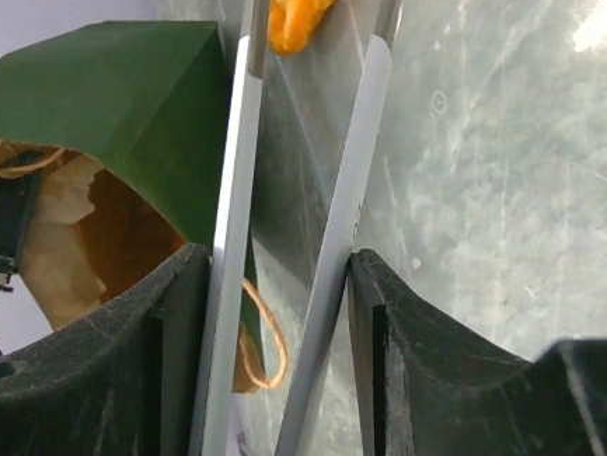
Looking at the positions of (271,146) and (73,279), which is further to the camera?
(271,146)

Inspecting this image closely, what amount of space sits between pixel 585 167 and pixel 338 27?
192 mm

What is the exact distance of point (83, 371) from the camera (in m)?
0.073

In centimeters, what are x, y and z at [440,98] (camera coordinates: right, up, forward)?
(6.6, 6.3, 29.1)

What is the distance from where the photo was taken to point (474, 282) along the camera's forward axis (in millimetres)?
299

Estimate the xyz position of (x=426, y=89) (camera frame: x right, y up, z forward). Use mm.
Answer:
(61, 69, 298)

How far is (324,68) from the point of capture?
1.286ft

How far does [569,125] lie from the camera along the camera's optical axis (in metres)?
0.225

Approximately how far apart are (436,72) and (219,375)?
0.208 meters

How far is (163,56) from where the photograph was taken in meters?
0.453

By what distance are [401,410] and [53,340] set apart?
0.053 metres

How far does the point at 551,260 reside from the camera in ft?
0.820

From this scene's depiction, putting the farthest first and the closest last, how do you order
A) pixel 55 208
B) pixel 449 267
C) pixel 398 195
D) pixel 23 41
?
pixel 23 41 → pixel 55 208 → pixel 398 195 → pixel 449 267

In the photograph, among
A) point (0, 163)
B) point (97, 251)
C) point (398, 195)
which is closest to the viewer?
point (398, 195)

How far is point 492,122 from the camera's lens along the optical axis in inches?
10.32

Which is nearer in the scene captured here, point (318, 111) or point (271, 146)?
point (318, 111)

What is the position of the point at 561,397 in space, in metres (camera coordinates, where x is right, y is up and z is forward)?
(0.014, -0.009, 0.034)

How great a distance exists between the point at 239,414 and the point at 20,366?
2.586ft

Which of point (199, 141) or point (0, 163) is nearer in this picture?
point (0, 163)

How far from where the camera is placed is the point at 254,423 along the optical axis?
0.761 metres

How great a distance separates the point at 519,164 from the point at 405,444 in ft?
0.686

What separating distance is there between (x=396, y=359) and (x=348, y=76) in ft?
1.004

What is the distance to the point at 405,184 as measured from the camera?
1.103 feet
